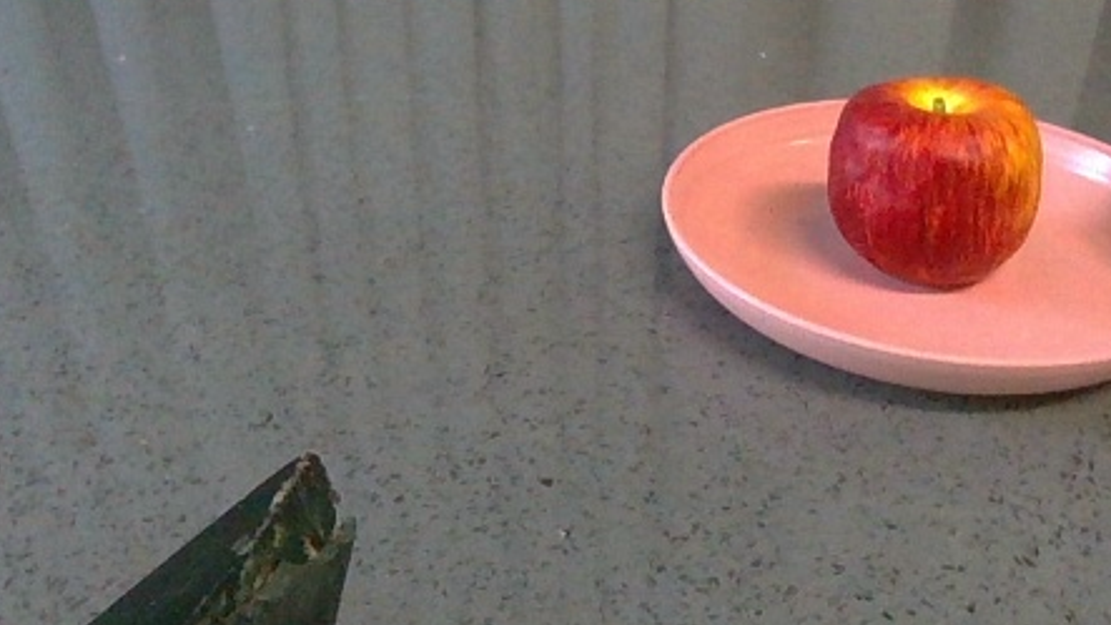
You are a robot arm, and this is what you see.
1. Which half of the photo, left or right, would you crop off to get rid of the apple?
right
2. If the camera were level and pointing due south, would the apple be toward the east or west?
west
